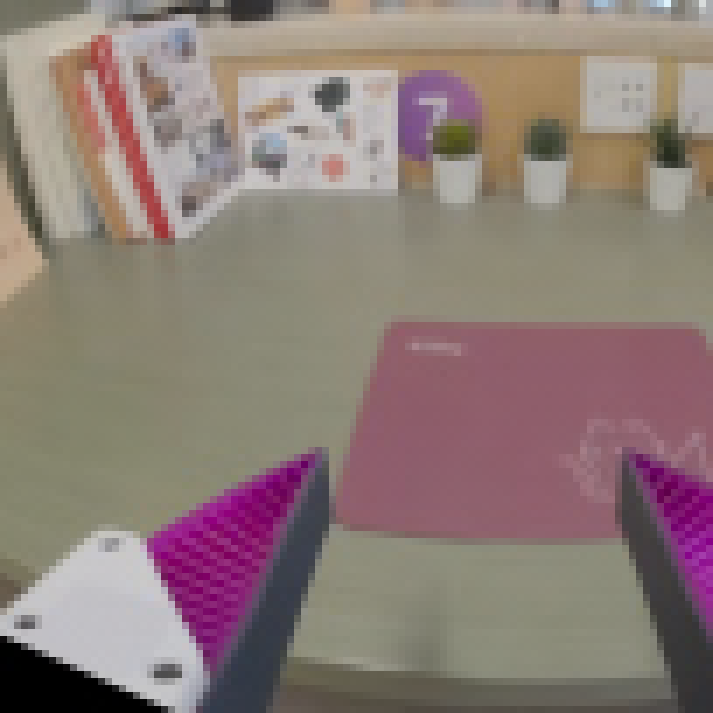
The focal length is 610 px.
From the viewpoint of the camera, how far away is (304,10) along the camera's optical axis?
2.548ft

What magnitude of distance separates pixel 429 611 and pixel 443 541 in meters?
0.048

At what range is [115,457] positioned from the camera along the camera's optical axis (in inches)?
16.31

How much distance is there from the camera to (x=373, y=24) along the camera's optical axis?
0.649 meters

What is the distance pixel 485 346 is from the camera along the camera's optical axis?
473mm

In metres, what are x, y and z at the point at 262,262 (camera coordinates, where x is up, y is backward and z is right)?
(0.094, -0.622, -0.098)

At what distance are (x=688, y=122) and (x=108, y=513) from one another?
0.721m

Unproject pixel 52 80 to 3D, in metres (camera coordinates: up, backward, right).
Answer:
(0.292, -0.598, -0.371)

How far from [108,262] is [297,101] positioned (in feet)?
1.010

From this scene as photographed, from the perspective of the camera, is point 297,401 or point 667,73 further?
point 667,73

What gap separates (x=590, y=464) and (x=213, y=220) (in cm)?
53.3

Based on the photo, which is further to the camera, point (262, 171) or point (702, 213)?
point (262, 171)

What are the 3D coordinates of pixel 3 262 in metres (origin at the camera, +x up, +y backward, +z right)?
(0.080, -0.603, -0.405)

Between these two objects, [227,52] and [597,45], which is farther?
[227,52]

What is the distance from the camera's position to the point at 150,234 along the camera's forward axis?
68.3 centimetres

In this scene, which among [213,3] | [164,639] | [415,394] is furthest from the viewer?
[213,3]

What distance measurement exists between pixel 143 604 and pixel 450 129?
25.98 inches

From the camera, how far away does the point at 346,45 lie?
67.1cm

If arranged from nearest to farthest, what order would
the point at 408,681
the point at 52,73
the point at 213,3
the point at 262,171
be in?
the point at 408,681 → the point at 52,73 → the point at 262,171 → the point at 213,3

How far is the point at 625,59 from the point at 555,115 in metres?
0.110

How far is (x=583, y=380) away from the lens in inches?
16.74

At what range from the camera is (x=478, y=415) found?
0.413 metres

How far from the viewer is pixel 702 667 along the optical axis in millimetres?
77
